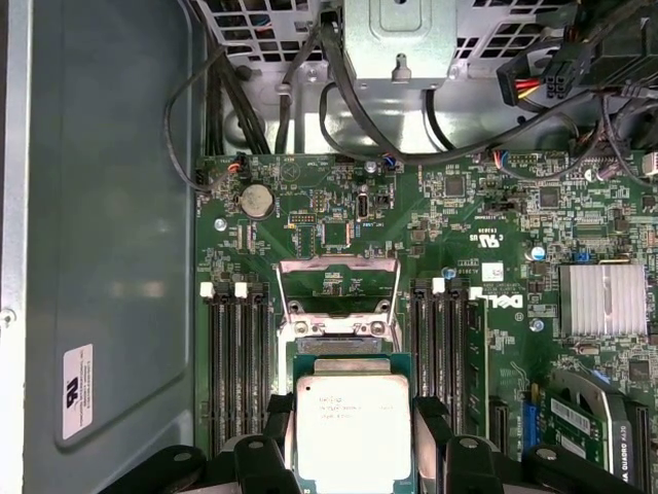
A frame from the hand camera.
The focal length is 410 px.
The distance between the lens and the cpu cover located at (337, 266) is 0.250 metres.
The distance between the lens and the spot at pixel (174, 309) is 0.231 metres.
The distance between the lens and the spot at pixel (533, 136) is 0.263 metres.
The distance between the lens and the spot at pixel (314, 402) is 0.148 metres.
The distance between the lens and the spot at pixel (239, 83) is 0.266 metres.
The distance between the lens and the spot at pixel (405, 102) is 0.268 metres.
